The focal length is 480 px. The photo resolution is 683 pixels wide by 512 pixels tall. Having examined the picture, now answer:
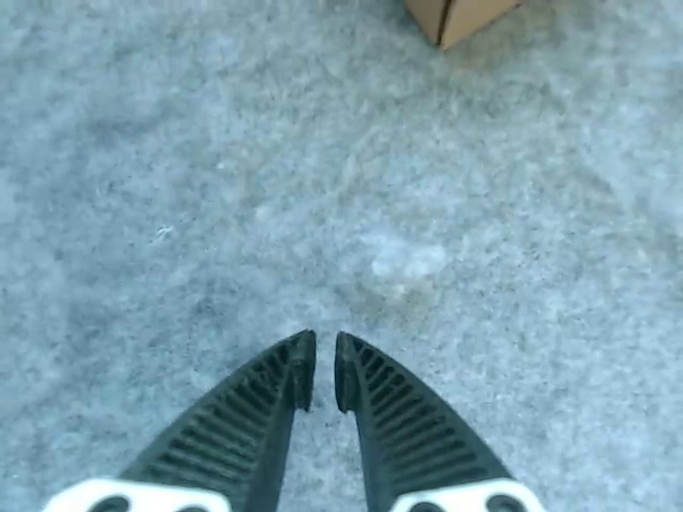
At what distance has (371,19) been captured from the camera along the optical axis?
15.3 cm

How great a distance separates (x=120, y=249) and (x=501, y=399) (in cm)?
12.2

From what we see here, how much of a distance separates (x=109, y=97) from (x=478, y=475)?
15.2 centimetres

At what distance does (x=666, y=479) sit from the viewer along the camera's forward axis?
5.13 inches

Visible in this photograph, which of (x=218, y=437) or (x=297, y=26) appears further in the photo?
(x=297, y=26)

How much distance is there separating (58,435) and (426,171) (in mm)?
134

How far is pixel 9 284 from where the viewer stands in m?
0.149

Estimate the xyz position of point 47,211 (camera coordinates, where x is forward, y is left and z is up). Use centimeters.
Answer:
(15.1, 9.6, 1.4)

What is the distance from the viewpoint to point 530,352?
137 millimetres

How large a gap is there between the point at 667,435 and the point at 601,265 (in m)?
0.049

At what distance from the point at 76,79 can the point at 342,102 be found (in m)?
0.087

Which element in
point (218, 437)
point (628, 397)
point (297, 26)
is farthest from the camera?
point (297, 26)

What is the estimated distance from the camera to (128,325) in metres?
0.145

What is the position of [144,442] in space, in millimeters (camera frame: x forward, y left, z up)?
(140, 61, -54)

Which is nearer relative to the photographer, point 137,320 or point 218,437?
point 218,437

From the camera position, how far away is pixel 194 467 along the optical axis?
3.21 inches

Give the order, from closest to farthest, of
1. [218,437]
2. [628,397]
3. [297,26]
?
1. [218,437]
2. [628,397]
3. [297,26]

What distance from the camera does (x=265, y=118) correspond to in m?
0.151

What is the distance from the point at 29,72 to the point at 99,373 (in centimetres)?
10.2

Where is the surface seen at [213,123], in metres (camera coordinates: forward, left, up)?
(0.152, 0.044, 0.042)

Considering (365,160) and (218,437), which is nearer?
(218,437)

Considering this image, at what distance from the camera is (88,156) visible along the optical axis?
15.3cm

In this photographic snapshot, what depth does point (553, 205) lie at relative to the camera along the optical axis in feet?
0.463
